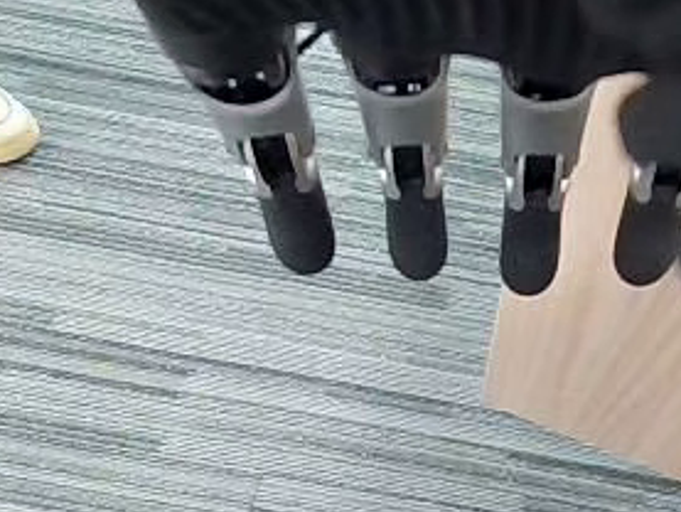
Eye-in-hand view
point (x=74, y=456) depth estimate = 0.62 meters.
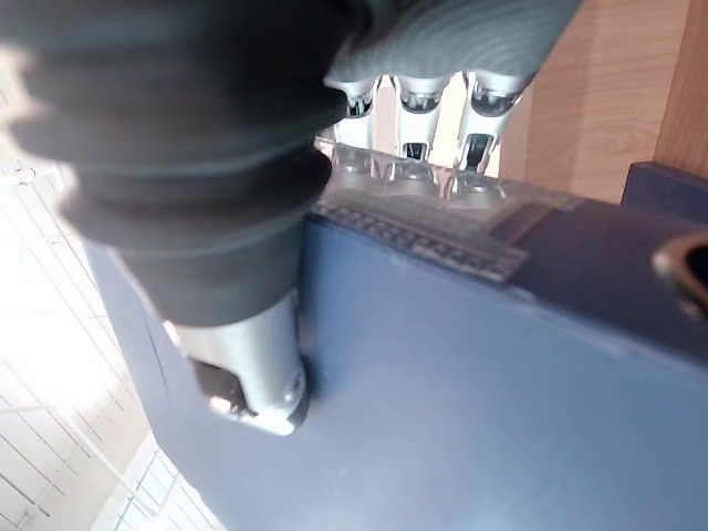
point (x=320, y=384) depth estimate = 0.09 meters.
